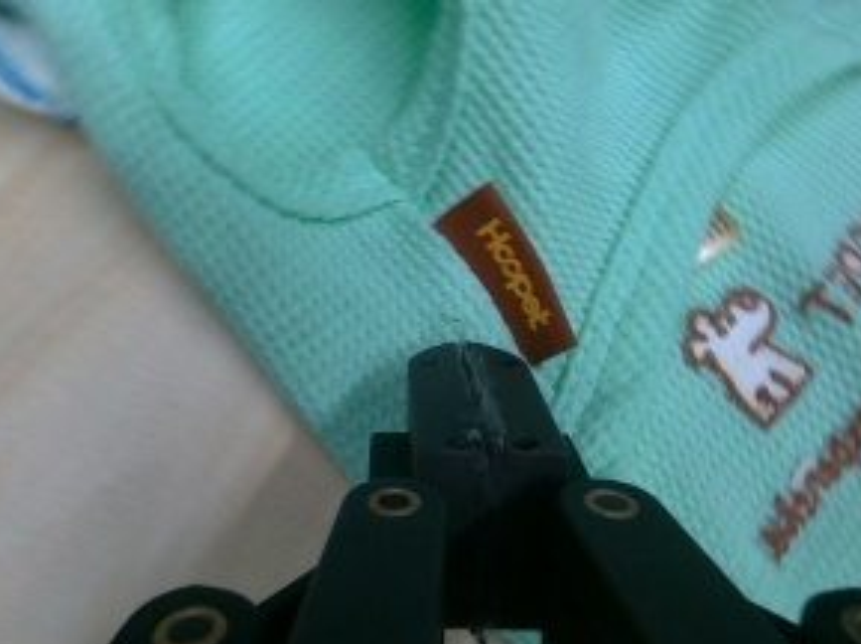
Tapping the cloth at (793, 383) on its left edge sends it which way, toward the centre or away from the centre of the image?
away from the centre
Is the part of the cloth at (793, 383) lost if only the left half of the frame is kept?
yes
